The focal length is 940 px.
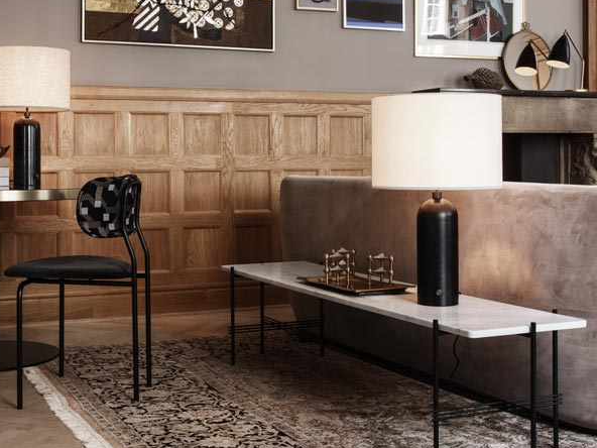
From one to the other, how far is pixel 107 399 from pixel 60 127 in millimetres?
2070

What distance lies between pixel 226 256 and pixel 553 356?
297 centimetres

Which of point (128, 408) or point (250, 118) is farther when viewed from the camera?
point (250, 118)

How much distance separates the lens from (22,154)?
4.42 meters

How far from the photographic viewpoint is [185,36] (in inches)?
207

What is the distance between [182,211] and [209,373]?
168 cm

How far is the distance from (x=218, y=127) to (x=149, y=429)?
8.69 ft

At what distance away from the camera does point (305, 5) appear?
552cm

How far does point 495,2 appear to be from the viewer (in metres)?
5.98

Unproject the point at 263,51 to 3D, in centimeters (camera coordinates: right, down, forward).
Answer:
(-20, -100, 544)

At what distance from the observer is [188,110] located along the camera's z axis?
5.27m

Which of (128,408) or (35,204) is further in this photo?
(35,204)

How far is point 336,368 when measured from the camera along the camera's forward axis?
3814 millimetres

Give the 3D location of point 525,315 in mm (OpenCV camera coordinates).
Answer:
(643, 258, 2636)

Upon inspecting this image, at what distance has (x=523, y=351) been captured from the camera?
290cm

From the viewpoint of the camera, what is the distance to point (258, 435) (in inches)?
114

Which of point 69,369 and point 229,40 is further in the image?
point 229,40

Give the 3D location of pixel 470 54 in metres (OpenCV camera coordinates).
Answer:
(1.10, -1.08, 5.94)

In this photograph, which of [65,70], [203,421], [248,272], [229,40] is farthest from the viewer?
[229,40]

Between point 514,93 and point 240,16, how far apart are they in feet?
5.46

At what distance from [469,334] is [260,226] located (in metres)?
3.13

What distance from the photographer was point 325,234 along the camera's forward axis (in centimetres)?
416

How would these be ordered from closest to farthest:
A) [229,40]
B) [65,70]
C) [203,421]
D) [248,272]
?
[203,421] → [248,272] → [65,70] → [229,40]
